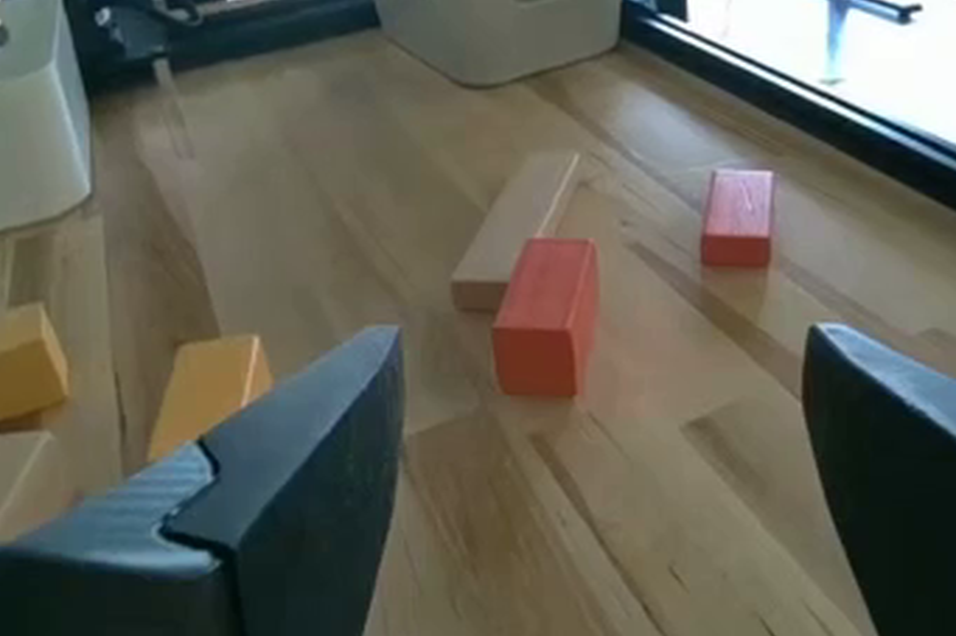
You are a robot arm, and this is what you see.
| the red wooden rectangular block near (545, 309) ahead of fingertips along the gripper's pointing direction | 8.0 inches |
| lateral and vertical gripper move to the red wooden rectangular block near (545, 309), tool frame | left 0.2 inches, down 3.8 inches |
